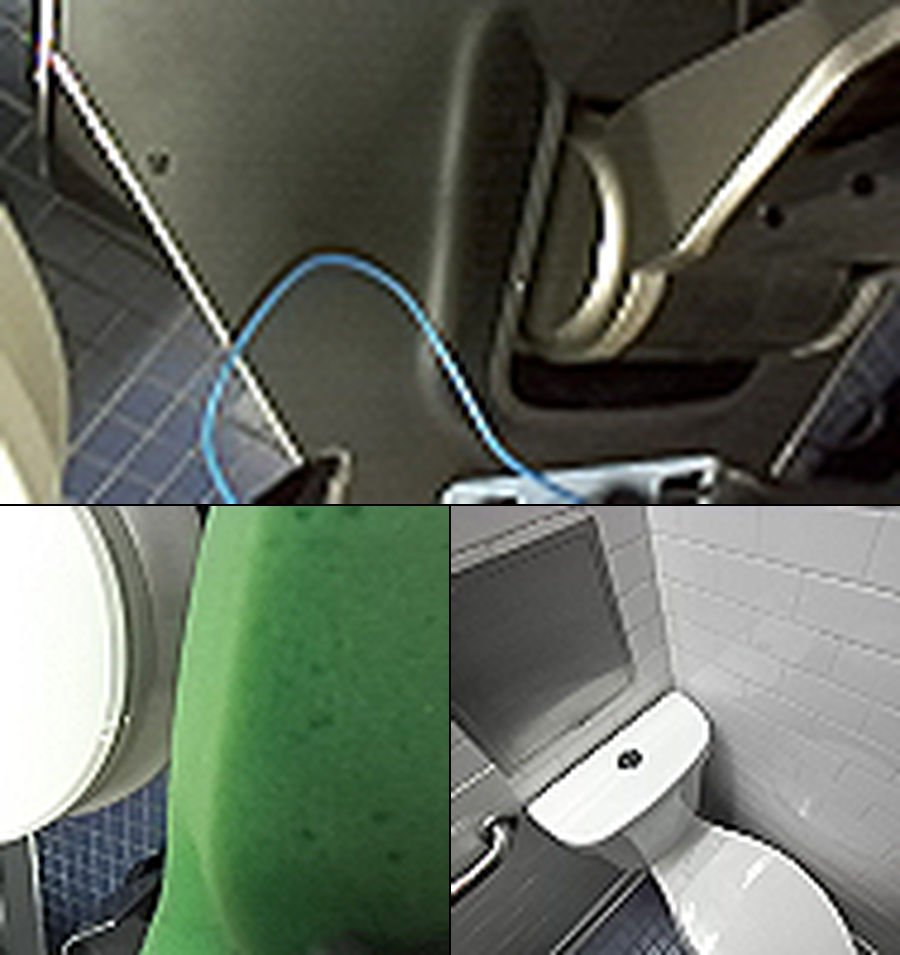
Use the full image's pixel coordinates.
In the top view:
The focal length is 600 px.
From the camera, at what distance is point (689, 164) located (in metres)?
0.251

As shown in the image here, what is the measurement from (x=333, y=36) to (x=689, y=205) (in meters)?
0.180

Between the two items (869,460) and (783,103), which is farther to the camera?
(869,460)

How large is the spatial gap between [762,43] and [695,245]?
0.080m

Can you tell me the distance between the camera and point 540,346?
0.322 metres

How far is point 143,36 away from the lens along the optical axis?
0.843 feet

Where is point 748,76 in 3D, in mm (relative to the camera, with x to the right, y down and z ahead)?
(113, -67, 236)

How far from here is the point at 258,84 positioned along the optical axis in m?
0.280

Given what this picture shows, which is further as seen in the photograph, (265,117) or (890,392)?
(890,392)

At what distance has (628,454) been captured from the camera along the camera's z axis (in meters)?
0.420

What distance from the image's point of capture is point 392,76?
0.304 metres

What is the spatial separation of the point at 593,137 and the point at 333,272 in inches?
5.76

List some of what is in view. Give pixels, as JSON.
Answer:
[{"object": "blue cable", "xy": [392, 285]}]

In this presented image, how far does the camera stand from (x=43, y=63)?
0.792 ft

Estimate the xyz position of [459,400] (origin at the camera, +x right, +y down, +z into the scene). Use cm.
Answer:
(0.6, 8.7, 35.5)

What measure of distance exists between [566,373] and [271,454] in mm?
435

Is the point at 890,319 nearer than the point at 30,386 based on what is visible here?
No

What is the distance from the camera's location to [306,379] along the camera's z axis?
1.032ft
